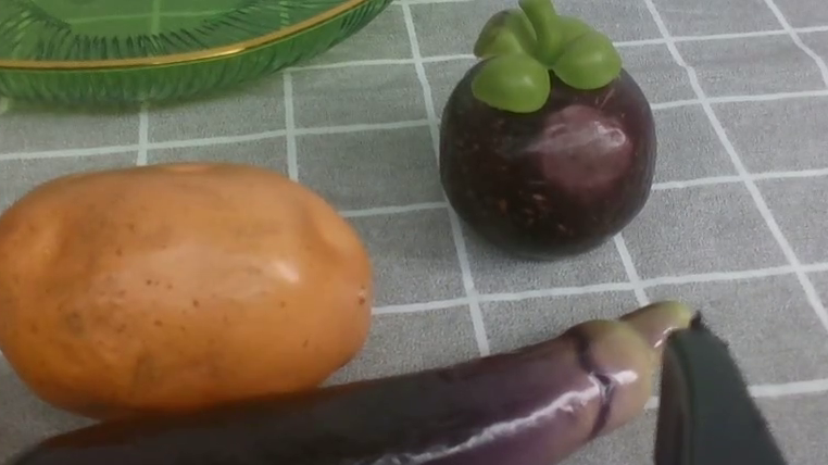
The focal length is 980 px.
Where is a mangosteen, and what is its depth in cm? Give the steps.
Position in the image: (548, 133)
Opposite edges: (476, 231), (615, 48)
Span in pixels = √((615 − 476)² + (231 − 48)²) = 230 px
Actual span ≈ 6.2 cm
Depth = focal length × actual span ÷ span in pixels = 980 × 6.2 ÷ 230 = 26.4 cm
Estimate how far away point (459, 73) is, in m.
0.355
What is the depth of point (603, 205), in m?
0.258
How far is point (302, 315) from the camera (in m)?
0.211
